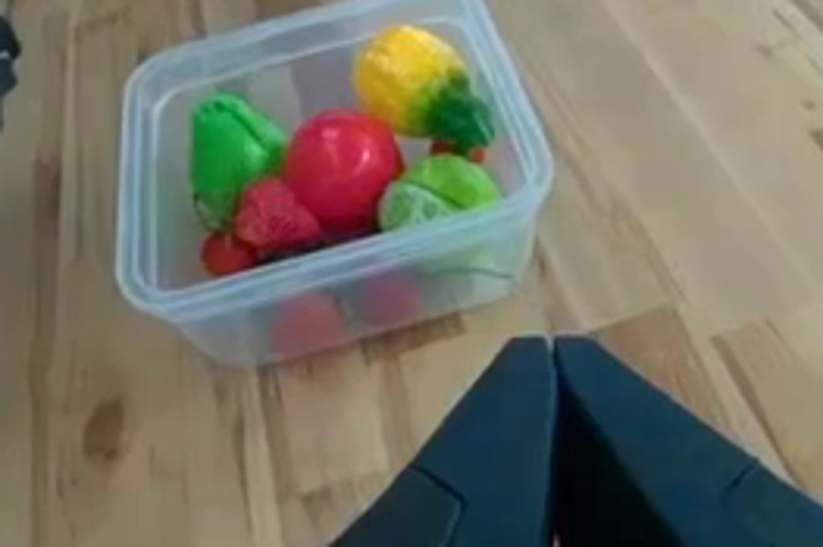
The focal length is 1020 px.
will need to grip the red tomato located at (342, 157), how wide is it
About 4.7 centimeters across.
